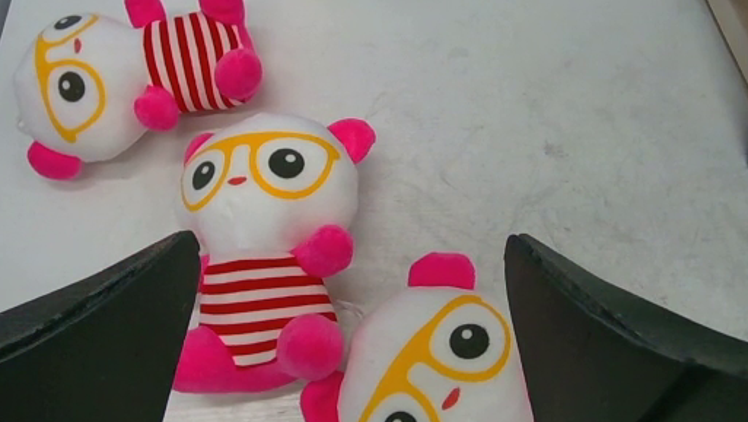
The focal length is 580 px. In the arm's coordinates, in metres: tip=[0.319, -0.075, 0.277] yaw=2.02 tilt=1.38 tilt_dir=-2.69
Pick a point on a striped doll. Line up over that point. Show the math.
Striped doll: pixel (267, 183)
Spot straight below the gripper: (372, 370)
Offset right in the image ≈ -0.065 m
Offset up in the image ≈ 0.107 m
Image right, in the arm's axes = (cos(yaw), sin(yaw)) = (cos(2.02), sin(2.02)) = (-0.434, 0.901)
Image up, in the arm's axes = (-sin(yaw), cos(yaw)) = (-0.901, -0.434)
Move = offset right × image right + offset up × image up = -0.065 × (-0.434, 0.901) + 0.107 × (-0.901, -0.434) = (-0.068, -0.105) m
Target = tip + move = (0.319, -0.075) + (-0.068, -0.105) = (0.251, -0.180) m
Distance to move = √((-0.068)² + (-0.105)²) = 0.125 m
Lined up already (within 0.02 m)? 0.125 ≥ 0.02, so no
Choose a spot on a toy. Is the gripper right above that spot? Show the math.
Toy: pixel (99, 81)
Spot straight below the gripper: (372, 370)
Offset right in the image ≈ -0.197 m
Offset up in the image ≈ 0.196 m
Image right, in the arm's axes = (cos(yaw), sin(yaw)) = (cos(2.02), sin(2.02)) = (-0.434, 0.901)
Image up, in the arm's axes = (-sin(yaw), cos(yaw)) = (-0.901, -0.434)
Move = offset right × image right + offset up × image up = -0.197 × (-0.434, 0.901) + 0.196 × (-0.901, -0.434) = (-0.091, -0.263) m
Target = tip + move = (0.319, -0.075) + (-0.091, -0.263) = (0.228, -0.338) m
Distance to move = √((-0.091)² + (-0.263)²) = 0.278 m
Lined up (within 0.02 m)? 0.278 ≥ 0.02, so no
